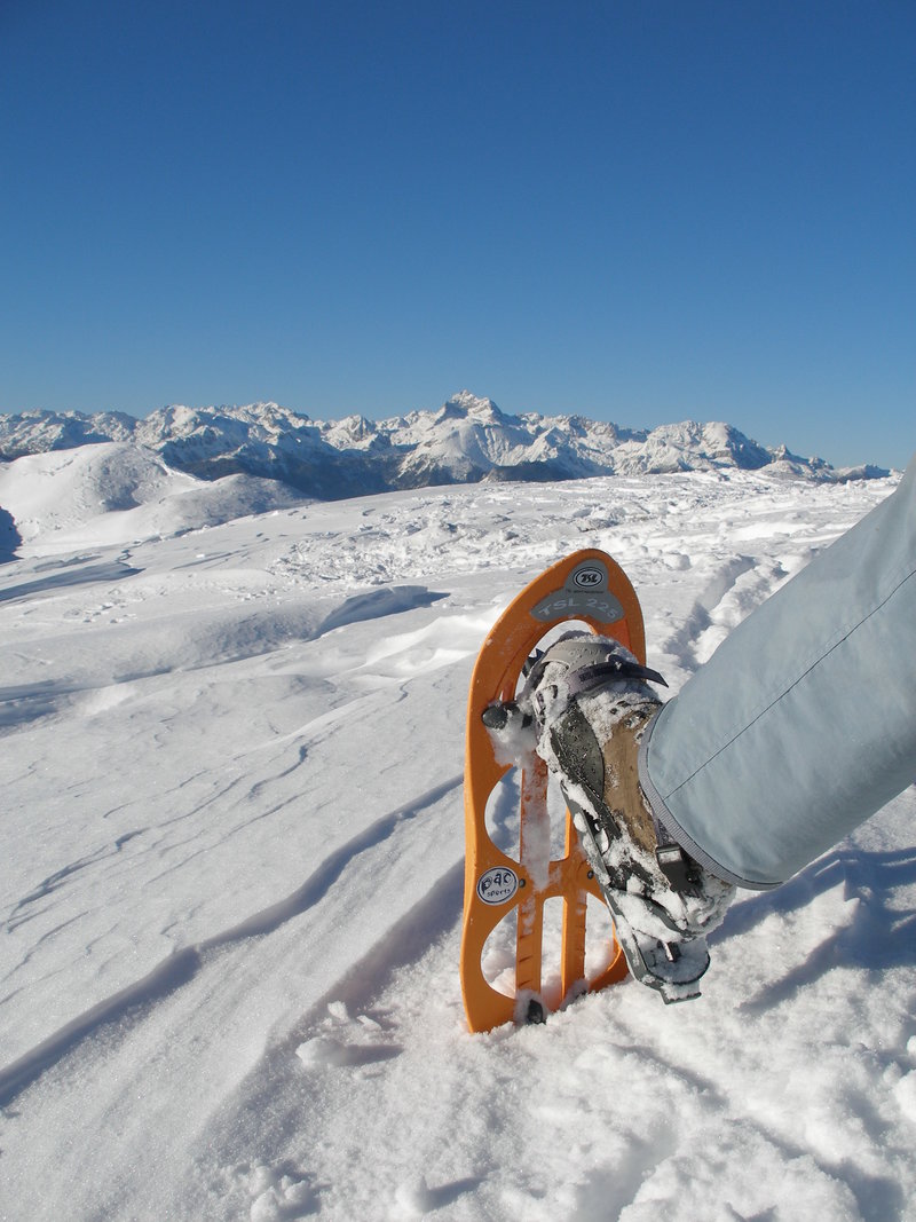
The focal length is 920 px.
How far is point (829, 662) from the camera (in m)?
0.534
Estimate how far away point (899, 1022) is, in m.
0.712
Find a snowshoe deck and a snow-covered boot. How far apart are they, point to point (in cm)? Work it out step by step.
Snowshoe deck: at (482, 773), depth: about 85.5 cm
Snow-covered boot: at (617, 809), depth: about 68.8 cm
Difference across the image: about 9.7 cm
Depth difference = 85.5 - 68.8 = 16.7 cm
Straight-line distance = sqrt(difference across the image^2 + depth difference^2) = sqrt(9.7^2 + 16.7^2) = 19.3 cm
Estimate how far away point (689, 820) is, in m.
0.610
